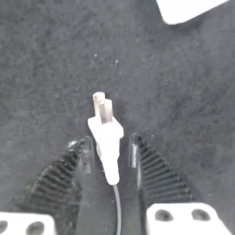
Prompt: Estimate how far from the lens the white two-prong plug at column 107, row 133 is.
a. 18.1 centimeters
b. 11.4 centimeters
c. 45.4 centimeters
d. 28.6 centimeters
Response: b. 11.4 centimeters

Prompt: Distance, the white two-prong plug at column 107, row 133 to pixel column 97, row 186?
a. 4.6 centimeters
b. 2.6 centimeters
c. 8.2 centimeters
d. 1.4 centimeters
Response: a. 4.6 centimeters

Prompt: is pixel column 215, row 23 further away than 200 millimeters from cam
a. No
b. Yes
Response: a. No

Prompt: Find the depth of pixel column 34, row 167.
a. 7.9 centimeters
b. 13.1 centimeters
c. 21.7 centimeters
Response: b. 13.1 centimeters

